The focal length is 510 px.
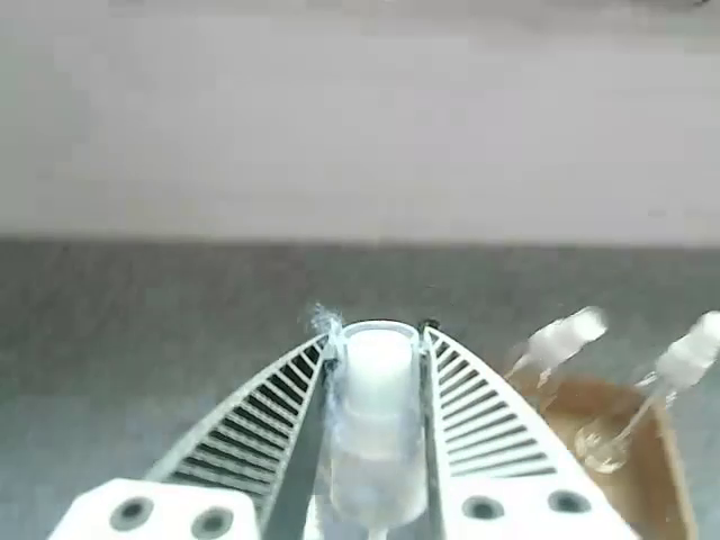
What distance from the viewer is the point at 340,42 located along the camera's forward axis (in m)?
0.358

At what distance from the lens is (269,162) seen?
1.426 ft

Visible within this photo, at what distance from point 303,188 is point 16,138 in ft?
0.762

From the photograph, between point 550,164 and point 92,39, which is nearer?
point 92,39

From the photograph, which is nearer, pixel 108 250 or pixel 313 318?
pixel 313 318

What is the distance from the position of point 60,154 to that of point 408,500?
16.69 inches

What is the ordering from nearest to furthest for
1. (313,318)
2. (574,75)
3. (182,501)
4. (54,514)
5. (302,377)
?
1. (182,501)
2. (302,377)
3. (54,514)
4. (574,75)
5. (313,318)

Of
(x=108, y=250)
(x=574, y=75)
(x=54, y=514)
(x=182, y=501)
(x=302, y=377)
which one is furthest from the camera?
(x=108, y=250)

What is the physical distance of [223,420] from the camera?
0.097 meters

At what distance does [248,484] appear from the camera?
8.4cm

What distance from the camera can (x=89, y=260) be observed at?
46.4 cm

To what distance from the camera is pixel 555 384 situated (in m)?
0.333

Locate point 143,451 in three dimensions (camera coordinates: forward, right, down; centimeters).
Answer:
(36.2, -15.3, 13.0)

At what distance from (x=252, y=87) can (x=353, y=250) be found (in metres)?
0.177

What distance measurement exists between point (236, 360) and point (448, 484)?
0.353 metres

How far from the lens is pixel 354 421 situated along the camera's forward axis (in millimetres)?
119

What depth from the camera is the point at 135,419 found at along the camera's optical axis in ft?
1.235

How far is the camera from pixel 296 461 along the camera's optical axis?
95mm

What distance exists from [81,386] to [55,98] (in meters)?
0.219

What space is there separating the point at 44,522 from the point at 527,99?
0.454 m

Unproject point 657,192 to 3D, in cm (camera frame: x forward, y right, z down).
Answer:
(47.6, 27.9, -7.1)

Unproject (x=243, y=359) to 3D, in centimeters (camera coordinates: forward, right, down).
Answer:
(41.1, -9.4, 7.3)

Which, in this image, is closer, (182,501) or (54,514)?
(182,501)
